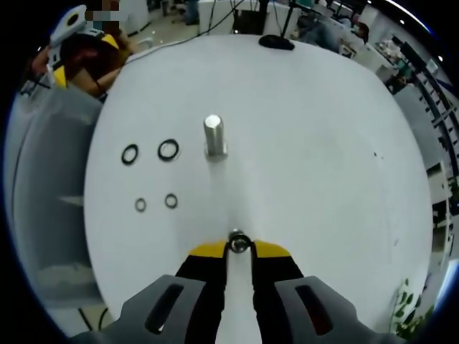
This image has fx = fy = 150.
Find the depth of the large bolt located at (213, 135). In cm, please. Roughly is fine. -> Depth: 15 cm.
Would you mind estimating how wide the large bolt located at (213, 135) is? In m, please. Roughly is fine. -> About 0.02 m.
